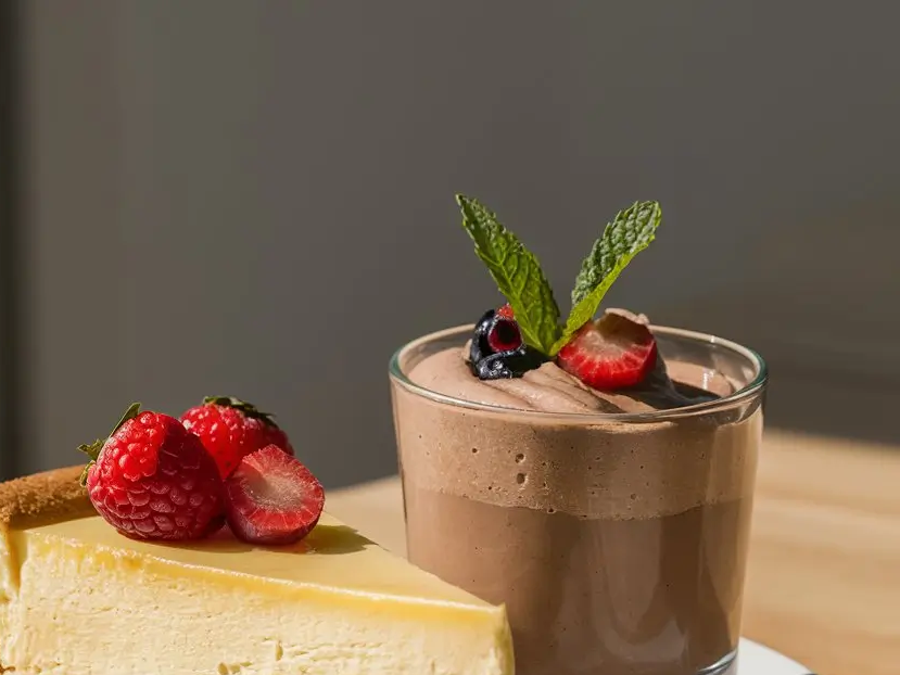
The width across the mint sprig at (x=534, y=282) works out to 3.5 centimeters.
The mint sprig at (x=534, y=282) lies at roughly 53.1 centimeters from the camera.
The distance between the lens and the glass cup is 50.9 centimeters.
